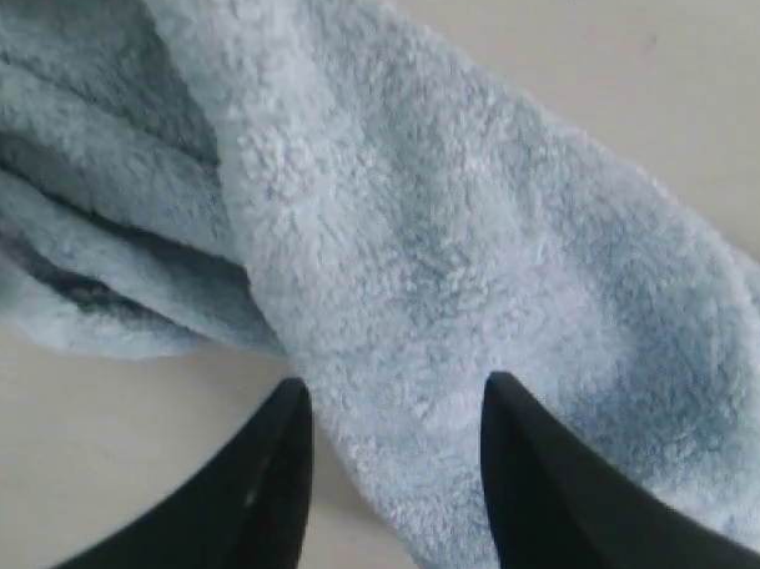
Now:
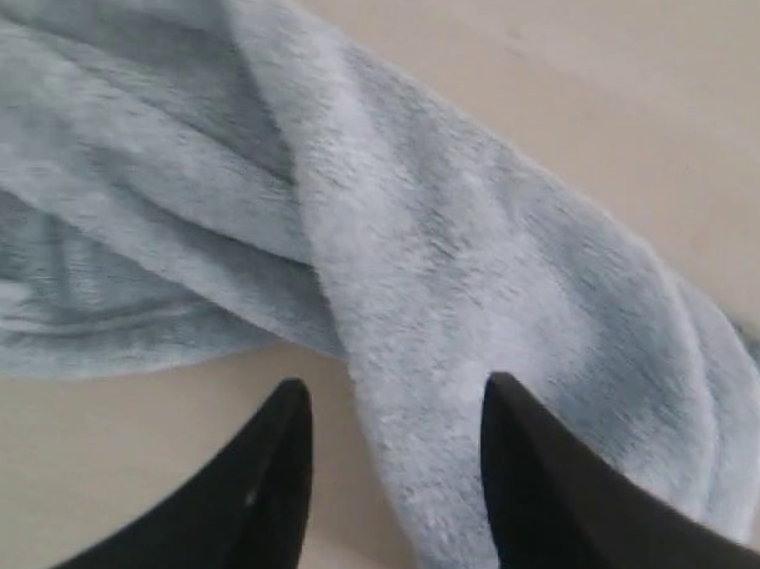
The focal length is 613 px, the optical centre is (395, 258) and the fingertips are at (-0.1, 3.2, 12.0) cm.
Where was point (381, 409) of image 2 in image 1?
[350, 439]
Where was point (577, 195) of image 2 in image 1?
[626, 170]
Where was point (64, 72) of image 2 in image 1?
out of view
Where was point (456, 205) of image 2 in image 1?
[449, 205]
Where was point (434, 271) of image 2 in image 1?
[416, 294]
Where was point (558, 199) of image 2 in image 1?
[597, 182]
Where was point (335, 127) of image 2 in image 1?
[274, 113]
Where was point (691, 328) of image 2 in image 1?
out of view
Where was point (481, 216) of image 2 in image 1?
[484, 217]
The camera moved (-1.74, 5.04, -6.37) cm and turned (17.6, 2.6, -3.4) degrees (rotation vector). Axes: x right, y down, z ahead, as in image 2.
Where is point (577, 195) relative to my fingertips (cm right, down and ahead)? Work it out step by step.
In image 1: (626, 170)
Lens distortion: small
Without the rotation = (626, 170) rotated by (-17.6, -2.6, 3.4) degrees = (595, 373)
Shift in y = 373 - 195 = 178 px
Pixels from centre = 373 - 258 = 115 px
Depth = (focal length * move down - pixels from centre * move ahead) / shift = (613 * 5.04 - 115 * (-6.37)) / 178 = (3089.52 - (-732.55)) / 178 = 3822.07 / 178 = 21.5 cm
Right of the camera = (x - centre x) * depth / focal length = (577 - 395) * 21.5 / 613 = 6.4 cm
Down from the camera = (y - centre y) * depth / focal length = (195 - 258) * 21.5 / 613 = -2.2 cm
Offset = (right, down, depth) - fingertips = (6.4, -2.2, 21.5) - (-0.1, 3.2, 12.0) = (6.5, -5.4, 9.5) cm
Between the fingers? no
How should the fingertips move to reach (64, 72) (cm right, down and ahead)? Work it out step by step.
In image 1: out of view, so can't triangulate
Estimated depth ~ 21.6 cm
Right of the camera ~ -11.5 cm
Down from the camera ~ -6.4 cm
Offset = (right, down, depth) - fingertips = (-11.5, -6.4, 21.6) - (-0.1, 3.2, 12.0) = (-11.4, -9.6, 9.6) cm
Between the fingers? no
